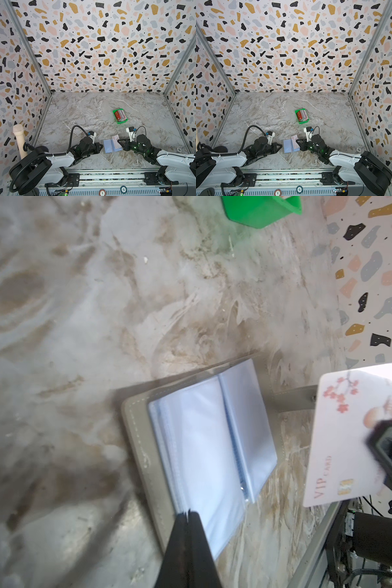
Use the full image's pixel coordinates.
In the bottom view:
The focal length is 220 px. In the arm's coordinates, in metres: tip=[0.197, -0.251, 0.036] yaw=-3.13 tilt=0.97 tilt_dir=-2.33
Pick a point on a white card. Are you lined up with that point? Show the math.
White card: at (352, 434)
Going straight down, the gripper lands at: (153, 517)
Error right in the image ≈ 0.085 m
Error up in the image ≈ 0.038 m
Image right, in the arm's axes = (cos(yaw), sin(yaw)) = (cos(-3.13), sin(-3.13)) = (-1.000, -0.012)
Image up, in the arm's axes = (-sin(yaw), cos(yaw)) = (0.012, -1.000)
Move = error right × image right + error up × image up = 0.085 × (-1.000, -0.012) + 0.038 × (0.012, -1.000) = (-0.085, -0.039) m
New position = tip + move = (0.197, -0.251) + (-0.085, -0.039) = (0.112, -0.290) m
Distance to move = √((-0.085)² + (-0.039)²) = 0.094 m
Lined up (within 0.02 m)? 0.094 ≥ 0.02, so no
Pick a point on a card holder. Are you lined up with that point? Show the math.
Card holder: at (203, 447)
Going straight down, the gripper lands at: (153, 517)
Error right in the image ≈ 0.031 m
Error up in the image ≈ 0.031 m
Image right, in the arm's axes = (cos(yaw), sin(yaw)) = (cos(-3.13), sin(-3.13)) = (-1.000, -0.012)
Image up, in the arm's axes = (-sin(yaw), cos(yaw)) = (0.012, -1.000)
Move = error right × image right + error up × image up = 0.031 × (-1.000, -0.012) + 0.031 × (0.012, -1.000) = (-0.031, -0.031) m
New position = tip + move = (0.197, -0.251) + (-0.031, -0.031) = (0.166, -0.282) m
Distance to move = √((-0.031)² + (-0.031)²) = 0.044 m
Lined up (within 0.02 m)? 0.044 ≥ 0.02, so no
